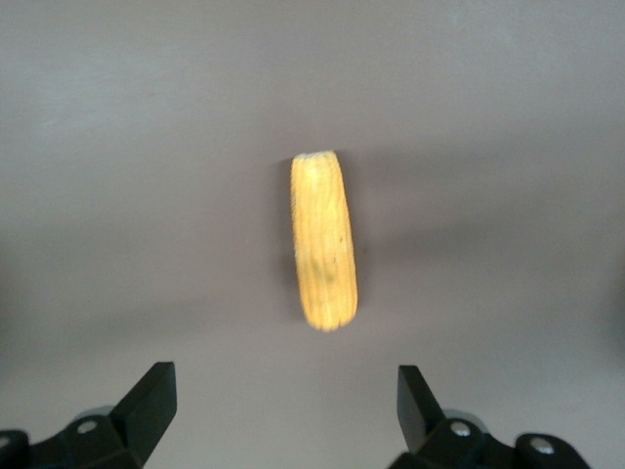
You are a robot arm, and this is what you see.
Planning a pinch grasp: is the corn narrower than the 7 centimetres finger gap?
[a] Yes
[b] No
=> [a] Yes
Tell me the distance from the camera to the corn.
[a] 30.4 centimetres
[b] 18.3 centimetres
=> [a] 30.4 centimetres
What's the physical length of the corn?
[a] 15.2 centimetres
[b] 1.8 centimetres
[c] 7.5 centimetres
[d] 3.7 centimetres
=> [a] 15.2 centimetres
